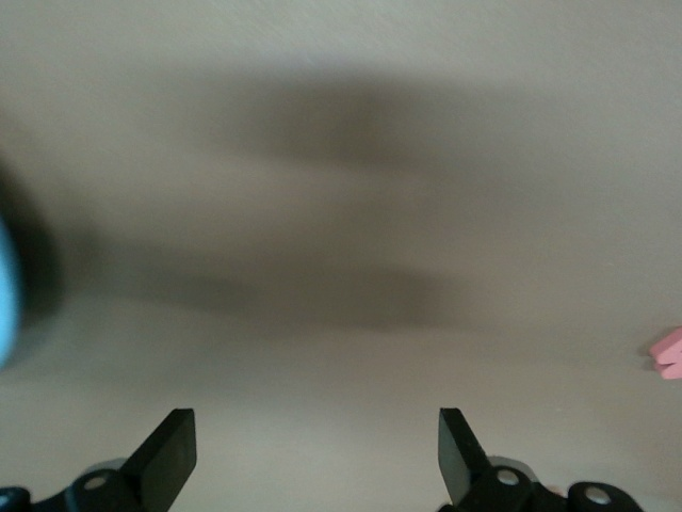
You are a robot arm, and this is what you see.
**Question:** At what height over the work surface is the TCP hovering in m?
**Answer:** About 0.077 metres

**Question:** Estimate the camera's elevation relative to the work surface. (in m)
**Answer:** About 0.193 metres

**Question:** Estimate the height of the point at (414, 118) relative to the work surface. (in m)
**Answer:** About 0.000 metres

